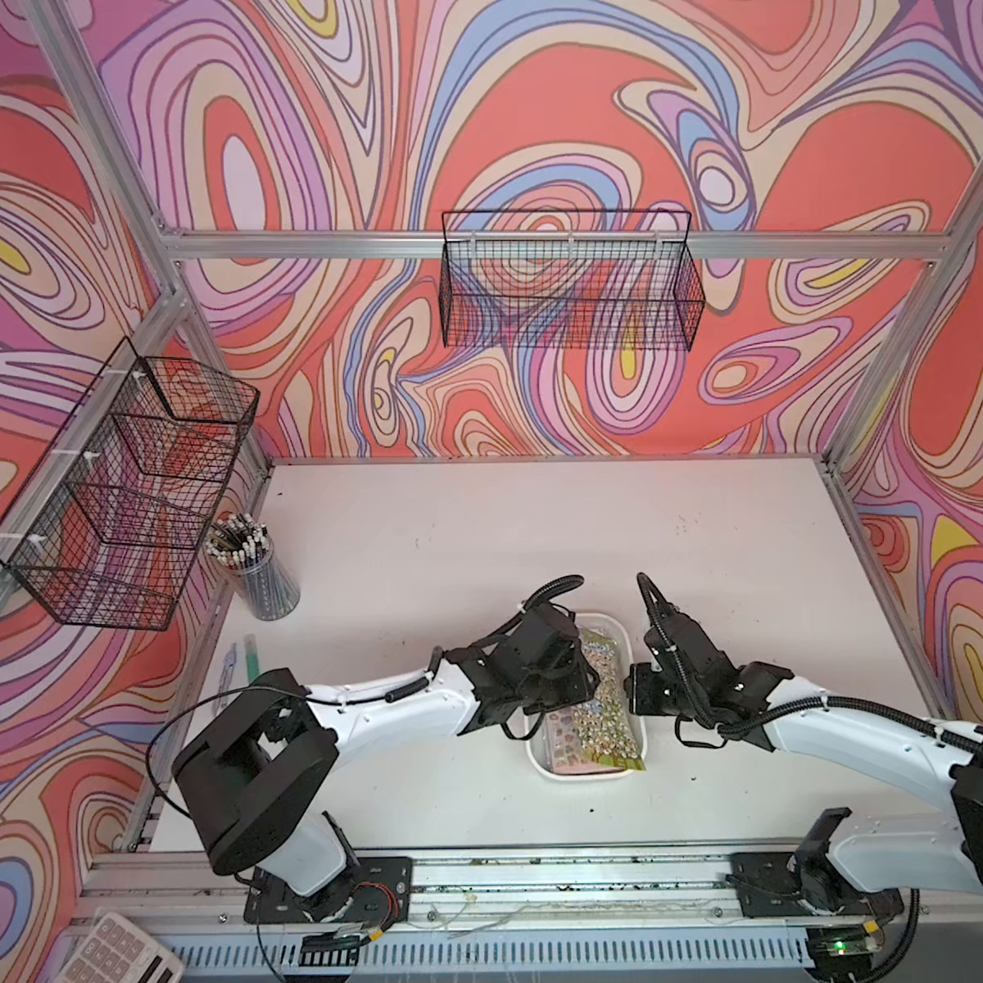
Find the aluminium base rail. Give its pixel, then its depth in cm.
(655, 909), 73.6 cm
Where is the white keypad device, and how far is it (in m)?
(116, 950), 0.693 m
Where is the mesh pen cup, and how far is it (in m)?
(275, 593), 0.963 m
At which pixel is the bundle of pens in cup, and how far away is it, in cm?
(237, 541), 90.4 cm
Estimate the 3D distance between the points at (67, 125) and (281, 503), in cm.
63.7
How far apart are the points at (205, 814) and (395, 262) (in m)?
0.81
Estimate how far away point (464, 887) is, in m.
0.76
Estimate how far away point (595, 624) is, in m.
0.94
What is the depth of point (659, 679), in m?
0.76
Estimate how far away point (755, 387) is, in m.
1.14
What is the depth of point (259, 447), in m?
1.21
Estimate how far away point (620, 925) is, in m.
0.73
